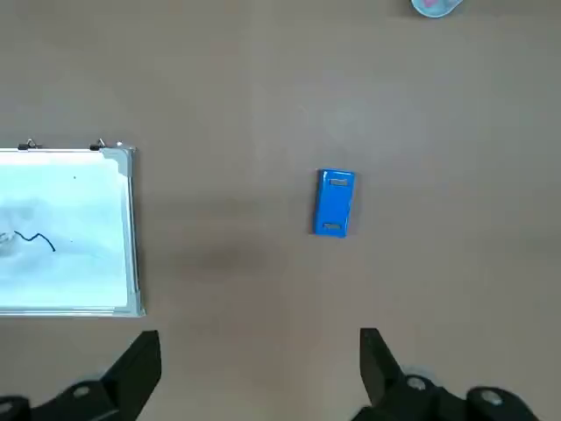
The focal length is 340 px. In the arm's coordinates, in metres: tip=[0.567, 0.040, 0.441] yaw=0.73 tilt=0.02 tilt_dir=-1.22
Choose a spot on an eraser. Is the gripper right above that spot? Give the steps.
Eraser: pixel (335, 203)
Going straight down, the gripper lands at: (279, 209)
Error right in the image ≈ 0.091 m
Error up in the image ≈ 0.013 m
Image right, in the arm's axes = (cos(yaw), sin(yaw)) = (cos(0.73), sin(0.73)) = (0.745, 0.667)
Image up, in the arm's axes = (-sin(yaw), cos(yaw)) = (-0.667, 0.745)
Move = error right × image right + error up × image up = 0.091 × (0.745, 0.667) + 0.013 × (-0.667, 0.745) = (0.059, 0.070) m
Goal = tip + move = (0.567, 0.040) + (0.059, 0.070) = (0.626, 0.110) m
Length of the move = √(0.059² + 0.070²) = 0.092 m
Lined up (within 0.02 m)? 0.092 ≥ 0.02, so no
